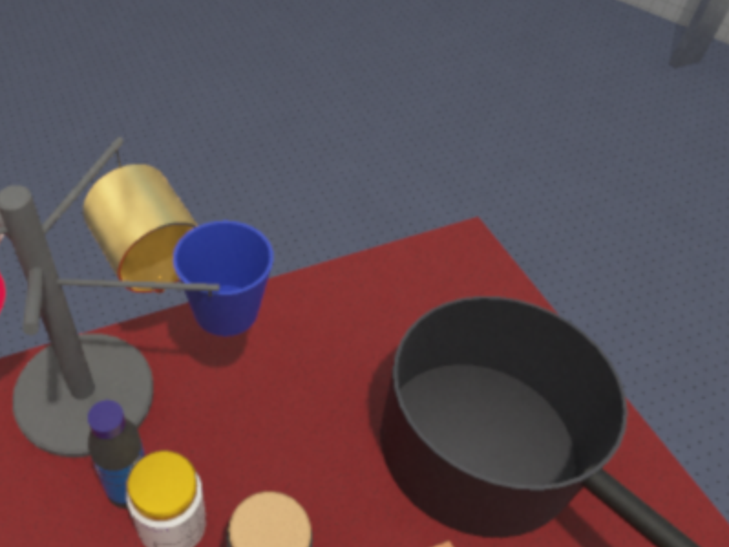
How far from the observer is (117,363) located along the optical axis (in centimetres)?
74.4

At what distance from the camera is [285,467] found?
2.318 feet

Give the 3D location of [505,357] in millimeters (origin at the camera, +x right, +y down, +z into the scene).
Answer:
(143, 90, 792)

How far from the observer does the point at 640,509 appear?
0.595 m

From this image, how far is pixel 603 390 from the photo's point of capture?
27.75 inches

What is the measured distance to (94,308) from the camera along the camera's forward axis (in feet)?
5.875

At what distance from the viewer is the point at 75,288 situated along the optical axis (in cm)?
182.6

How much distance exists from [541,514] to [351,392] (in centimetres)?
22.0

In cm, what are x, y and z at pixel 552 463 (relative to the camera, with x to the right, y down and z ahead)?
(18.1, 18.9, 74.5)

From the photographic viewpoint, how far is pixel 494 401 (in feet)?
2.574

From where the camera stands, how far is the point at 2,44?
252.1 centimetres

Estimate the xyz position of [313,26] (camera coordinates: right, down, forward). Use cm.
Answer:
(-20.3, -92.1, 275.6)

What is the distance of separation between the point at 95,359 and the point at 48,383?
5.6cm

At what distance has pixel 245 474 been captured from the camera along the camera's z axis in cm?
69.5
